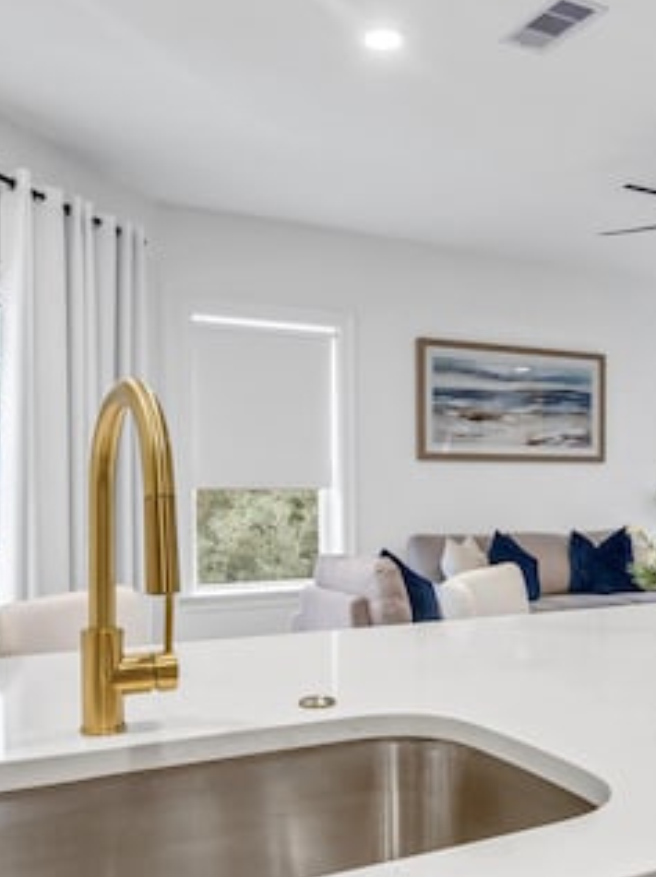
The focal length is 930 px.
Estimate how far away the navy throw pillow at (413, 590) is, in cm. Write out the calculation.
Edges: (385, 548), (423, 622)
True size: about 34.2 cm
Size in the image = sqrt((423 - 385)^2 + (622 - 548)^2) = 83 px
Distance from the camera = focal length * true size / size in the image = 930 * 34.2 / 83 = 383.2 cm
